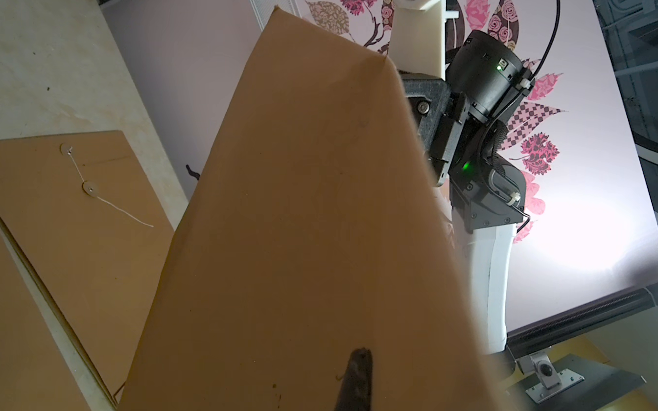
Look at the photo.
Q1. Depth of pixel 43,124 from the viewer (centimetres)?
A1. Approx. 48.8 centimetres.

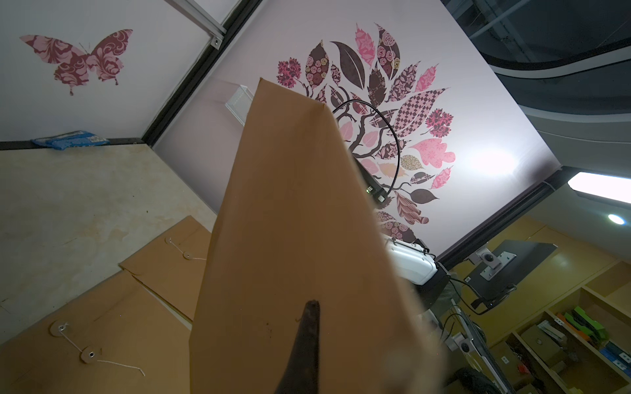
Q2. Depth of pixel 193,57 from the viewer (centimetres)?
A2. Approx. 68.3 centimetres.

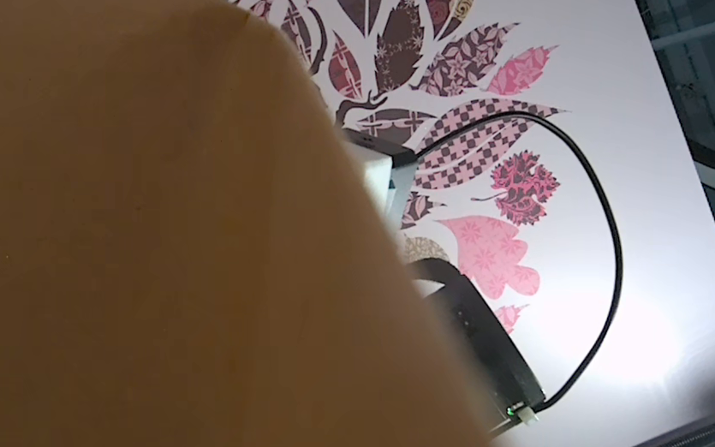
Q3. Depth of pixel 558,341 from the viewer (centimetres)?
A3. Approx. 81.5 centimetres.

